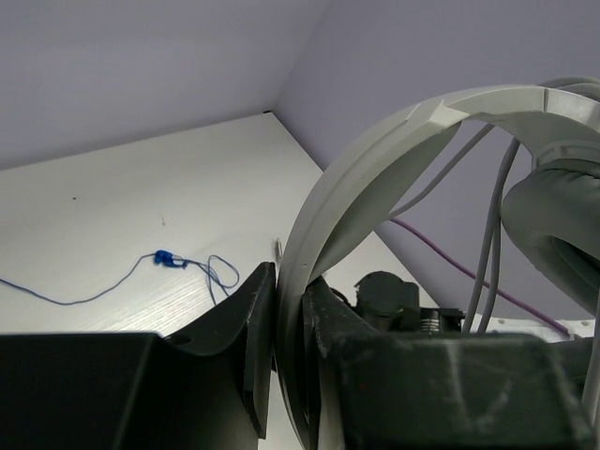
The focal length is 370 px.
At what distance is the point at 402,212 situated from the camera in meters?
0.869

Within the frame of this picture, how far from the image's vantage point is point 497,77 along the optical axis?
2.150 feet

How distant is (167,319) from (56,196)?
0.897 ft

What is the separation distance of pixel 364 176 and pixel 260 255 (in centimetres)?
62.8

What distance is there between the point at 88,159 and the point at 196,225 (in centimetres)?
22.4

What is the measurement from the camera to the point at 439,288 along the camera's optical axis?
89.4 centimetres

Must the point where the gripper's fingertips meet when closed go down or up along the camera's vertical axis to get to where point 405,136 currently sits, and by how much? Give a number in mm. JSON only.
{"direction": "up", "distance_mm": 44}

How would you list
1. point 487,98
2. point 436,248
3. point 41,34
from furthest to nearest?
point 436,248 → point 41,34 → point 487,98

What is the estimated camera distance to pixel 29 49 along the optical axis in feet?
1.539

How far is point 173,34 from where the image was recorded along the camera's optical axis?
0.597m

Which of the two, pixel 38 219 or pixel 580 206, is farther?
pixel 38 219

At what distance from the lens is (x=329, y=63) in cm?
85.6

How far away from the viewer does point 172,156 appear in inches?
29.78

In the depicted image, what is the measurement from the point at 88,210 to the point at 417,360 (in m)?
0.685

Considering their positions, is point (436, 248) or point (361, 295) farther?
point (436, 248)

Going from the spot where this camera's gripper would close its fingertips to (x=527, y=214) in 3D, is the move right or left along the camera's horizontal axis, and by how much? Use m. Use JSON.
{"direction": "right", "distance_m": 0.098}

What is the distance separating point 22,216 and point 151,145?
271 mm

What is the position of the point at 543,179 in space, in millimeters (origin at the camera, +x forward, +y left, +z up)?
(139, -92, 19)

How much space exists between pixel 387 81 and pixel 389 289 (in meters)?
0.543

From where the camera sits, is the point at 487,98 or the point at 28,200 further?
the point at 28,200

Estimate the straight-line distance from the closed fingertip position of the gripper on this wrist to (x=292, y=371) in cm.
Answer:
4.4

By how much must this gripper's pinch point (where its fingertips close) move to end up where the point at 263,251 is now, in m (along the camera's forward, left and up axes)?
(0.587, 0.072, -0.027)

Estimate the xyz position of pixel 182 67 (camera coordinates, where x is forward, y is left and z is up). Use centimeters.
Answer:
(67.0, 22.2, 29.9)

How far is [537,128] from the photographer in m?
0.127

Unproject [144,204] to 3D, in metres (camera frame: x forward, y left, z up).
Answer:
(0.665, 0.287, 0.046)

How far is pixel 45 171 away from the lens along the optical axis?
0.608 m

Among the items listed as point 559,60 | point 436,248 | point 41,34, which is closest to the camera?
point 41,34
